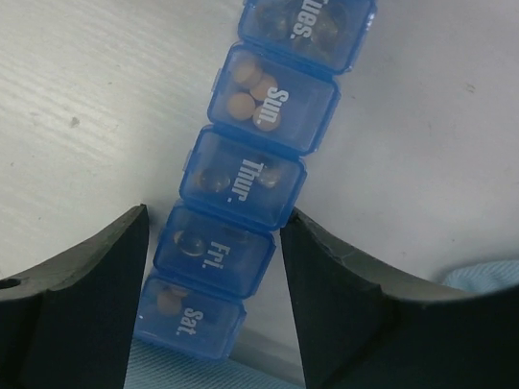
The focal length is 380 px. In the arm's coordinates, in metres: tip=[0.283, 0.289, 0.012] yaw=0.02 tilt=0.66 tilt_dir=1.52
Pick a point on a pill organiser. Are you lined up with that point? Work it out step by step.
Pill organiser: pixel (185, 320)
Spot straight below the gripper: (214, 212)
Gap right in the image ≈ -0.012 m
Gap up in the image ≈ -0.034 m
Image right, in the arm's axes = (cos(yaw), sin(yaw)) = (cos(0.02), sin(0.02)) = (1.000, 0.020)
Image up, in the arm's axes = (-sin(yaw), cos(yaw)) = (-0.020, 1.000)
Move = gap right × image right + gap up × image up = -0.012 × (1.000, 0.020) + (-0.034) × (-0.020, 1.000) = (-0.011, -0.034) m
Goal = tip + move = (0.283, 0.289) + (-0.011, -0.034) = (0.272, 0.255) m
Distance to move = √((-0.011)² + (-0.034)²) = 0.036 m
Lined up (within 0.02 m)? 0.036 ≥ 0.02, so no
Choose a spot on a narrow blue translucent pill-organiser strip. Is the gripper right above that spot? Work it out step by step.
Narrow blue translucent pill-organiser strip: pixel (309, 11)
Spot straight below the gripper: (214, 212)
Gap right in the image ≈ 0.028 m
Gap up in the image ≈ 0.072 m
Image right, in the arm's axes = (cos(yaw), sin(yaw)) = (cos(0.02), sin(0.02)) = (1.000, 0.020)
Image up, in the arm's axes = (-sin(yaw), cos(yaw)) = (-0.020, 1.000)
Move = gap right × image right + gap up × image up = 0.028 × (1.000, 0.020) + 0.072 × (-0.020, 1.000) = (0.027, 0.073) m
Goal = tip + move = (0.283, 0.289) + (0.027, 0.073) = (0.310, 0.362) m
Distance to move = √(0.027² + 0.073²) = 0.078 m
Lined up (within 0.02 m)? 0.078 ≥ 0.02, so no
